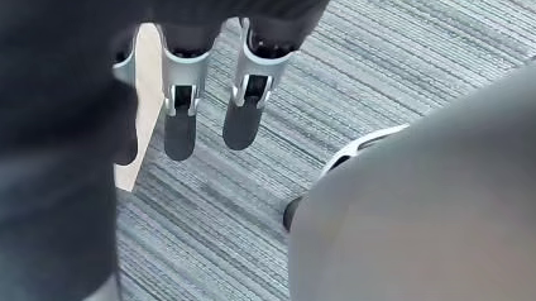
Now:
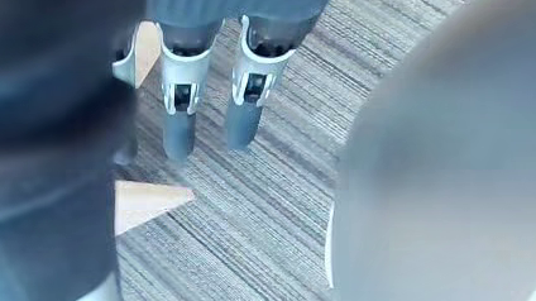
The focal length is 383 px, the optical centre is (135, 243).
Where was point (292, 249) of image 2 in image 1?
[245, 300]
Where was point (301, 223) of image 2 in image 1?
[251, 273]
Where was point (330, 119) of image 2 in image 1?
[268, 174]
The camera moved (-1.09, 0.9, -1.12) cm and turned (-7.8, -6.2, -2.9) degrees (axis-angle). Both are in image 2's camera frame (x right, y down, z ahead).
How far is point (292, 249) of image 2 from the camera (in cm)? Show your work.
In image 1: (245, 300)
Lens distortion: small
Without the rotation = (245, 300) rotated by (7.8, 6.2, 2.9) degrees = (288, 255)
Disparity in y = 255 − 249 = 6 px, too small to triangulate
Depth ≈ 58.7 cm
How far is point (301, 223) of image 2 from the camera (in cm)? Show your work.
In image 1: (251, 273)
Lens distortion: small
Without the rotation = (251, 273) rotated by (7.8, 6.2, 2.9) degrees = (297, 228)
Disparity in y = 228 − 223 = 5 px, too small to triangulate
Depth ≈ 57.8 cm
